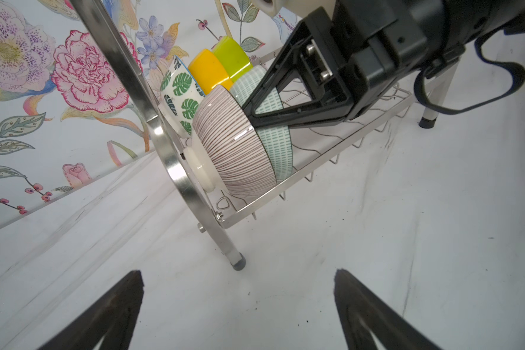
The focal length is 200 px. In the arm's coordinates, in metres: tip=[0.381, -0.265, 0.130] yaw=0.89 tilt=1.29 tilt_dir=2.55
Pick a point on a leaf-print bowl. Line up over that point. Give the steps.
Leaf-print bowl: at (181, 91)
Spot straight below the gripper: (274, 335)
Offset right in the image ≈ -0.063 m
Offset up in the image ≈ 0.197 m
Image right, in the arm's axes = (cos(yaw), sin(yaw)) = (cos(0.89), sin(0.89)) = (0.629, 0.777)
Image up, in the arm's axes = (-sin(yaw), cos(yaw)) = (-0.777, 0.629)
Move = offset right * image right + offset up * image up = -0.063 * (0.629, 0.777) + 0.197 * (-0.777, 0.629) = (-0.193, 0.075) m
Goal = tip + move = (0.381, -0.265) + (-0.193, 0.075) = (0.188, -0.190) m
Length of the move = sqrt((-0.193)^2 + 0.075^2) = 0.207 m
Lined up before the move (within 0.02 m)? 0.207 >= 0.02, so no
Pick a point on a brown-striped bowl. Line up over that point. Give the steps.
Brown-striped bowl: at (222, 127)
Spot straight below the gripper: (274, 335)
Offset right in the image ≈ -0.006 m
Offset up in the image ≈ 0.102 m
Image right, in the arm's axes = (cos(yaw), sin(yaw)) = (cos(0.89), sin(0.89)) = (0.629, 0.777)
Image up, in the arm's axes = (-sin(yaw), cos(yaw)) = (-0.777, 0.629)
Move = offset right * image right + offset up * image up = -0.006 * (0.629, 0.777) + 0.102 * (-0.777, 0.629) = (-0.083, 0.059) m
Goal = tip + move = (0.381, -0.265) + (-0.083, 0.059) = (0.298, -0.206) m
Length of the move = sqrt((-0.083)^2 + 0.059^2) = 0.102 m
Lined up before the move (within 0.02 m)? 0.102 >= 0.02, so no
